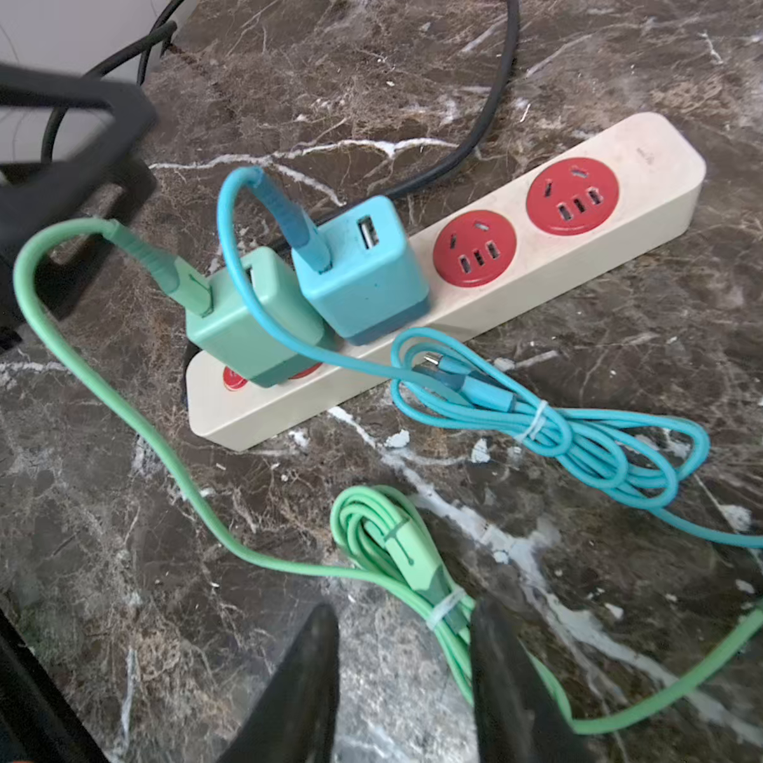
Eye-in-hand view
Q1. Which would a vertical shutter slit moving right-to-left across the frame expose first, the teal adapter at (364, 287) or the beige power strip?
A1. the beige power strip

Q2. If the screen darkens row by row starting at the bottom, which of the teal adapter or the beige power strip goes dark first?
A2. the teal adapter

Q3. Which way must the camera pan, right or left, for the beige power strip to leave the frame without ever passing the middle?
A3. left

